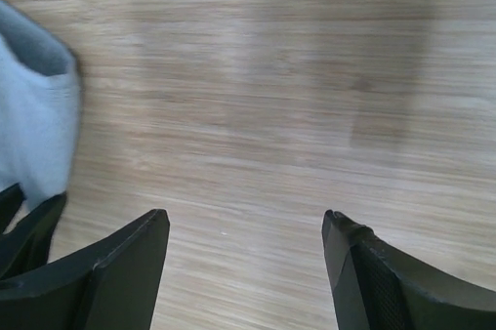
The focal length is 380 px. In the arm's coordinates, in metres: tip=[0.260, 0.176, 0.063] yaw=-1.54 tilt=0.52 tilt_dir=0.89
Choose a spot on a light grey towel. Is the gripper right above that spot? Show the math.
Light grey towel: pixel (7, 77)
Where the gripper would land: (285, 158)
Gap right in the picture ≈ -0.158 m
Gap up in the picture ≈ 0.027 m
Picture right, in the arm's axes = (cos(yaw), sin(yaw)) = (cos(-1.54), sin(-1.54)) = (0.031, -1.000)
Picture up, in the arm's axes = (-sin(yaw), cos(yaw)) = (1.000, 0.031)
Move = gap right · picture right + gap up · picture up = -0.158 · (0.031, -1.000) + 0.027 · (1.000, 0.031) = (0.022, 0.159) m
Target = tip + move = (0.260, 0.176) + (0.022, 0.159) = (0.282, 0.335) m
Distance to move = √(0.022² + 0.159²) = 0.161 m
Lined up (within 0.02 m)? 0.161 ≥ 0.02, so no
